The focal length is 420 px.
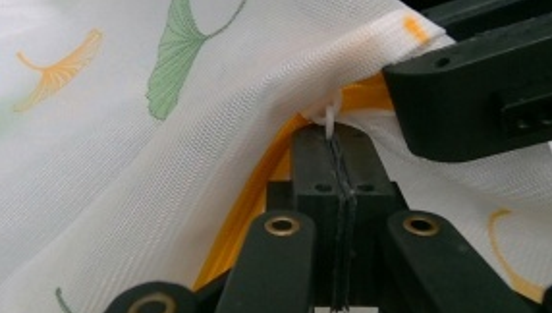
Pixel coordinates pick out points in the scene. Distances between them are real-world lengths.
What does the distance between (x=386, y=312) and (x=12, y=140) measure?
0.184 metres

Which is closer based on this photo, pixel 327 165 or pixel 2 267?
pixel 327 165

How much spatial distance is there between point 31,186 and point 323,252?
5.70 inches

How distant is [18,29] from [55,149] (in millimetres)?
106

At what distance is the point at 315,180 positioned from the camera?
3.30 inches

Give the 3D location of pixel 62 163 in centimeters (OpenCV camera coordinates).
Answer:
(-9.3, 0.3, 18.4)

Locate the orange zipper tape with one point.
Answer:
(261,194)

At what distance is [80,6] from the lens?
26.8 centimetres

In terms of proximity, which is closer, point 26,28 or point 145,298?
point 145,298

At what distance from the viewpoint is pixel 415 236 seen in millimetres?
68

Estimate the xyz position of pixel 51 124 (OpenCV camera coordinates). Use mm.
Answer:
(-106, -15, 199)

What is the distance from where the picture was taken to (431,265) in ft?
0.201

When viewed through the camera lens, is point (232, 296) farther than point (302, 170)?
No

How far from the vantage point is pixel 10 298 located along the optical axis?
14.4cm

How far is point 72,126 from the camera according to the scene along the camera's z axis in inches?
7.83

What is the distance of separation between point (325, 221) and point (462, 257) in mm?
26

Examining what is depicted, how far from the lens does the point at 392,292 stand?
7.3 cm

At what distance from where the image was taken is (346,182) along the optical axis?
83mm
